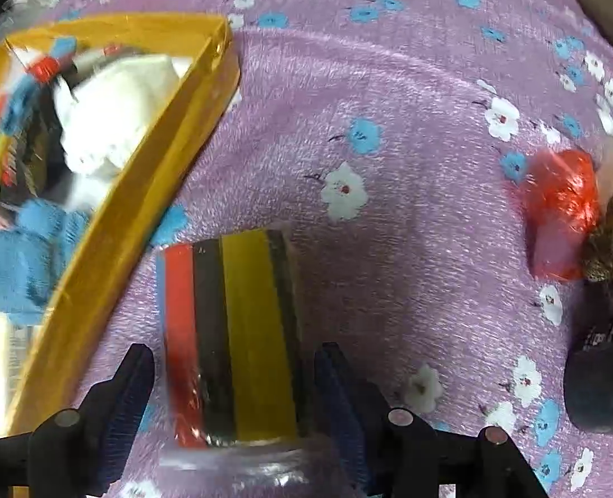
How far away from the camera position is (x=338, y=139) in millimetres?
162

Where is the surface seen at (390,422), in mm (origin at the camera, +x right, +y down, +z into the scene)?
(23, 43, 79)

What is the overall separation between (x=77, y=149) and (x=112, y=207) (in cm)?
4.2

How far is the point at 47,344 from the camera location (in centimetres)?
9.1

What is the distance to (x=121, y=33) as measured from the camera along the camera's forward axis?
0.157 metres

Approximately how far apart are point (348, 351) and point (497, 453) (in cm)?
7.2

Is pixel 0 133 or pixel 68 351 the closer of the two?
pixel 68 351

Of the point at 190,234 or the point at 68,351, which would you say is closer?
the point at 68,351

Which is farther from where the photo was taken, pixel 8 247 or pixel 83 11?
pixel 83 11

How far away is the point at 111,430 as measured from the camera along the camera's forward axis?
69 mm

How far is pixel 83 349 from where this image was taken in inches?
4.37

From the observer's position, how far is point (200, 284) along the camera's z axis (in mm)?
121

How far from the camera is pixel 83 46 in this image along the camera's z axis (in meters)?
0.165

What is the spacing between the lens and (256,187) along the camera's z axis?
0.153 m

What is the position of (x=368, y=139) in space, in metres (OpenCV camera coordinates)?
(0.032, -0.052, 0.162)

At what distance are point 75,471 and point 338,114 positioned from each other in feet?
0.583

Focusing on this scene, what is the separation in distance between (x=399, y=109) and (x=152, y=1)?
237 mm

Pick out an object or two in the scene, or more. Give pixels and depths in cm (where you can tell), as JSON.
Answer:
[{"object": "purple flowered tablecloth", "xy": [390, 116], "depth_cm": 16.7}, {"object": "red plastic bag", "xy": [561, 211]}, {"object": "box", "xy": [115, 206], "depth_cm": 11.0}]
